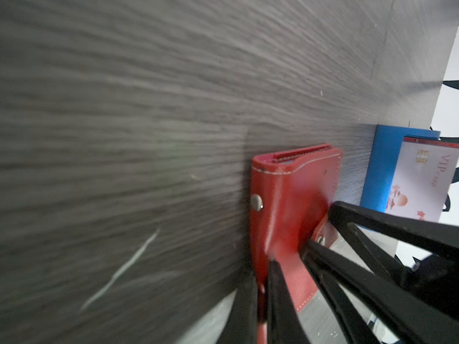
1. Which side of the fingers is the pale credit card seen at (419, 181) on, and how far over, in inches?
6.4 inches to the right
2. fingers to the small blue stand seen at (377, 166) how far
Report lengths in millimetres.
168 millimetres
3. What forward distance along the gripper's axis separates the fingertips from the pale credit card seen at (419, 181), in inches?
4.0 inches
